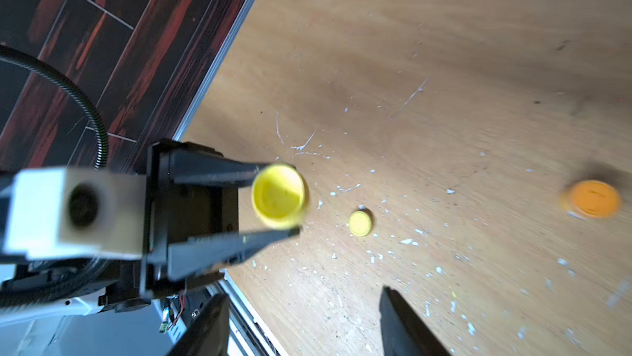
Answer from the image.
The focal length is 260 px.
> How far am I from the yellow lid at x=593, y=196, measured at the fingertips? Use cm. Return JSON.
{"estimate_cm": 31.3}
